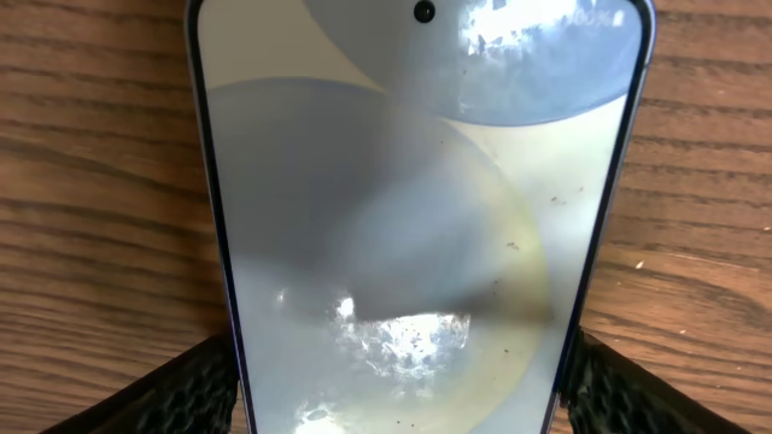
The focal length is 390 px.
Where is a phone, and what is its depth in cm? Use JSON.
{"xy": [416, 121], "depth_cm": 6.9}
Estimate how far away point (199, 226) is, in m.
0.082
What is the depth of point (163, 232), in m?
0.082
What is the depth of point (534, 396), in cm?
9.5
